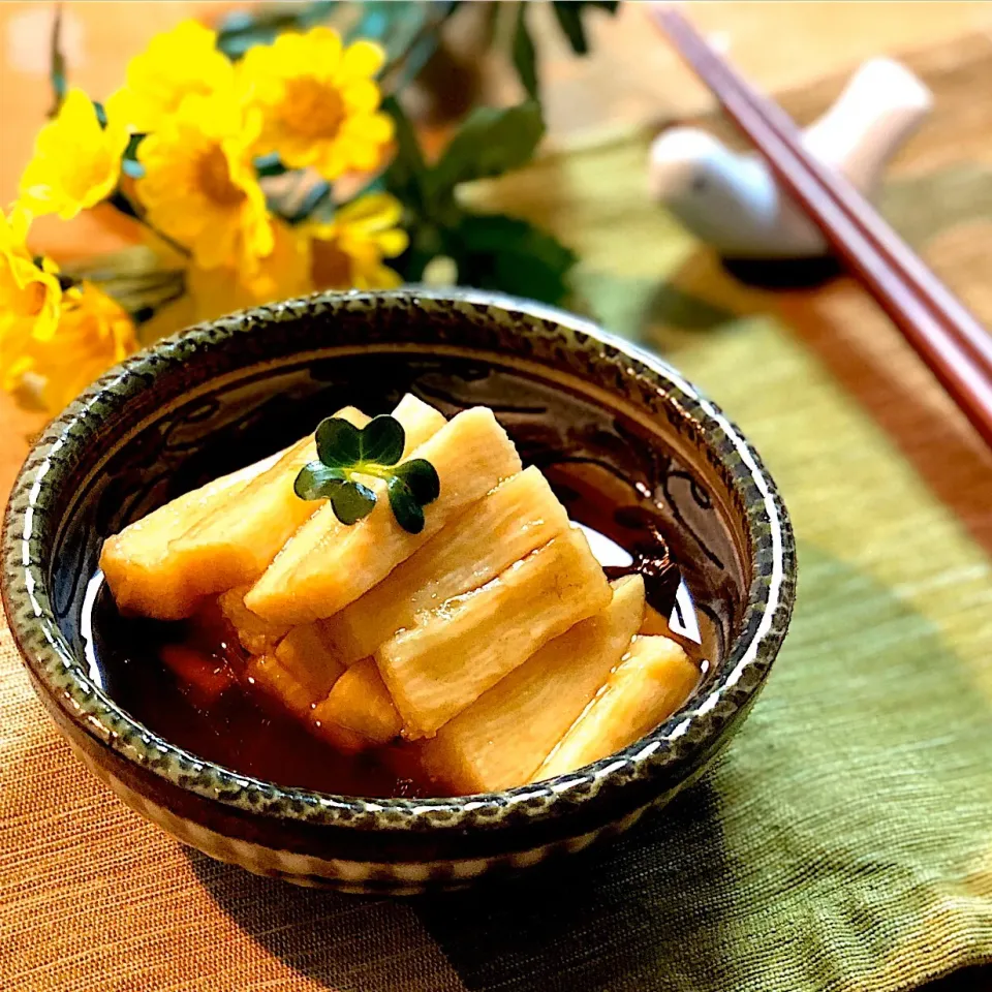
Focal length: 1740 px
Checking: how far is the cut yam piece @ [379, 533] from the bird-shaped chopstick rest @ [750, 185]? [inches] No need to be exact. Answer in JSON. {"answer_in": 7}
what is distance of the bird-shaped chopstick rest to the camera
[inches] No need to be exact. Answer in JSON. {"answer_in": 15}
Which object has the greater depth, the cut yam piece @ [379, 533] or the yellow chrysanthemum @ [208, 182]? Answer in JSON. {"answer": "yellow chrysanthemum"}
